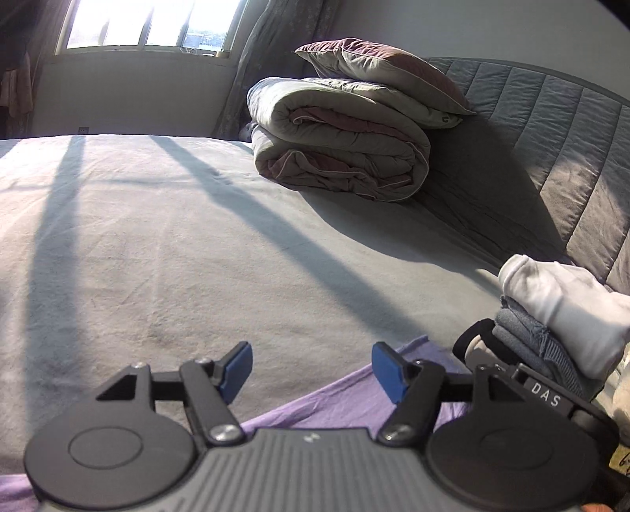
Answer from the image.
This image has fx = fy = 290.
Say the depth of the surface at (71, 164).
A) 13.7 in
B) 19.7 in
B
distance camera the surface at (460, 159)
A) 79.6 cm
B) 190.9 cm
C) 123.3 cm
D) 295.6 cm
A
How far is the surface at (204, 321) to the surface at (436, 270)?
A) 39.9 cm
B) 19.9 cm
A
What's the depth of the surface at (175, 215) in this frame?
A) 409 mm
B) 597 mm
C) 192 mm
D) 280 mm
A
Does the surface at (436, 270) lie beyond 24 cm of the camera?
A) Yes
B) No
A
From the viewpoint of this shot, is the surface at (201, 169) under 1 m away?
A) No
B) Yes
B
